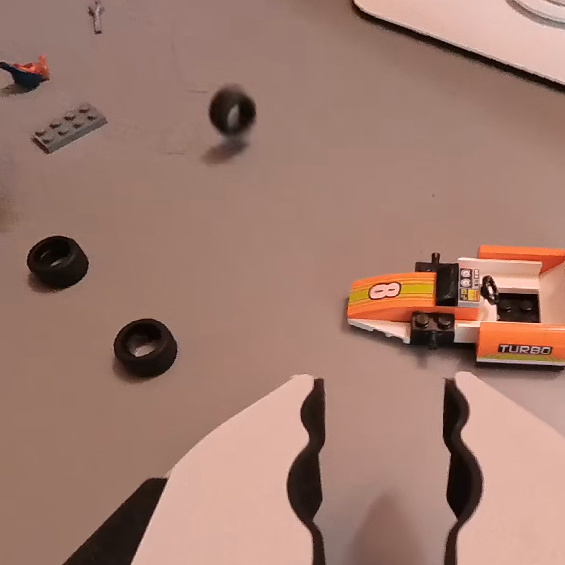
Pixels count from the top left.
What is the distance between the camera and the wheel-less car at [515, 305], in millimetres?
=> The camera is 203 millimeters from the wheel-less car at [515, 305].
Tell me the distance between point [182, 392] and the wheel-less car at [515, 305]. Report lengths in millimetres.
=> The distance is about 130 millimeters.
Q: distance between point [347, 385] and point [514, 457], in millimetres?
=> Approximately 109 millimeters.
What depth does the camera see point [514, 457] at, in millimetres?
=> 87 millimeters from the camera.
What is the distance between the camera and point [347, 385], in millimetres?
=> 194 millimeters from the camera.
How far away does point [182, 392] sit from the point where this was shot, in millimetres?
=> About 205 millimeters.
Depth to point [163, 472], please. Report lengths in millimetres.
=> Maybe 184 millimeters.
